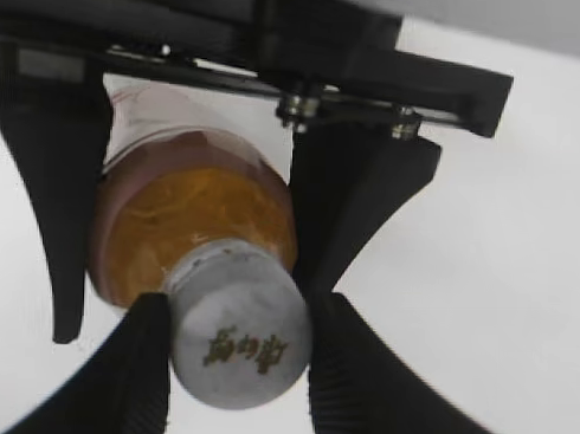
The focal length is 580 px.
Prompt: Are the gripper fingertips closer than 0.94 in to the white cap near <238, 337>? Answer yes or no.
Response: Yes

